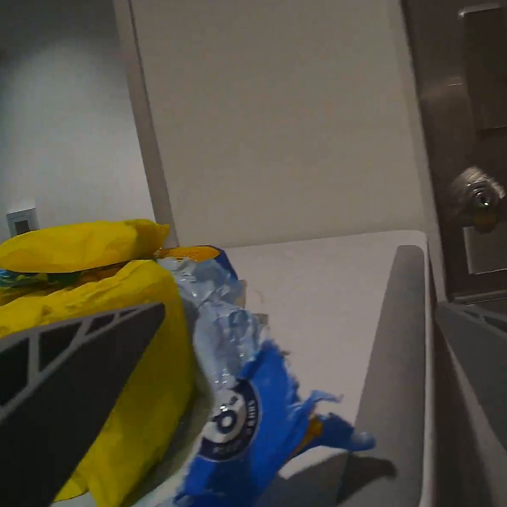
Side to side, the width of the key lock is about 0.04 m.
